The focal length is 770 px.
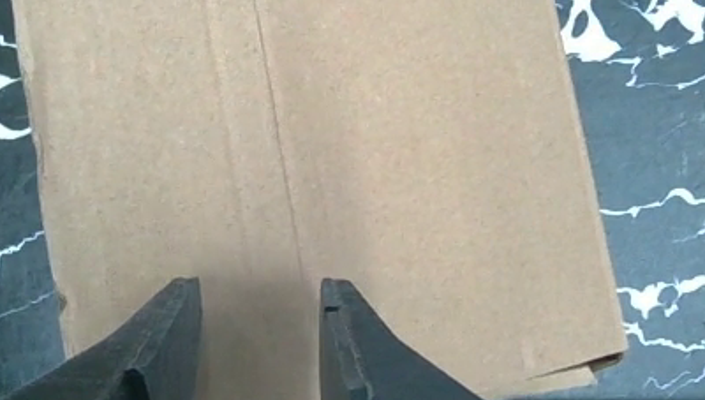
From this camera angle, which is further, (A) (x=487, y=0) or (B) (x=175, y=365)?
(A) (x=487, y=0)

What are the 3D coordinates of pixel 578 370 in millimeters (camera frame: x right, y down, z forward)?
(58, 44, 201)

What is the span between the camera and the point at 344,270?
0.172 m

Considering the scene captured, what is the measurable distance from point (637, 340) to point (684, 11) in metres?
0.111

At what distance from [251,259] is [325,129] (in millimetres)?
35

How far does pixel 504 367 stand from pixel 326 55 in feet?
0.286

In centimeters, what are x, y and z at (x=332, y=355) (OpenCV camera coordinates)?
(-0.3, 2.2, 10.6)

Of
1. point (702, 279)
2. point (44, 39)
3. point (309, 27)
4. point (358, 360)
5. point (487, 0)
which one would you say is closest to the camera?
point (358, 360)

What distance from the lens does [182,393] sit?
126mm

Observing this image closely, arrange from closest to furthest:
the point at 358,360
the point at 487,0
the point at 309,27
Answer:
the point at 358,360, the point at 309,27, the point at 487,0

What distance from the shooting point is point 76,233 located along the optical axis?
0.505 feet

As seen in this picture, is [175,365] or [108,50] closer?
[175,365]

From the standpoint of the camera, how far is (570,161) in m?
0.202

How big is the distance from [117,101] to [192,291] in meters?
0.046

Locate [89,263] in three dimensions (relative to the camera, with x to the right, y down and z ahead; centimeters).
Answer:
(-5.4, 1.3, 15.4)

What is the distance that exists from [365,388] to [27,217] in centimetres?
20.6

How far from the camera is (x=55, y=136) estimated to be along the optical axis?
155mm

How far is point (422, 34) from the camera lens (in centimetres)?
19.0

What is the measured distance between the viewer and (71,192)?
0.506ft

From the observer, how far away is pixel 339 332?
112mm

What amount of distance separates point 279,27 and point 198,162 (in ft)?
0.123

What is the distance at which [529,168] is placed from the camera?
19.7cm

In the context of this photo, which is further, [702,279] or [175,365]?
[702,279]
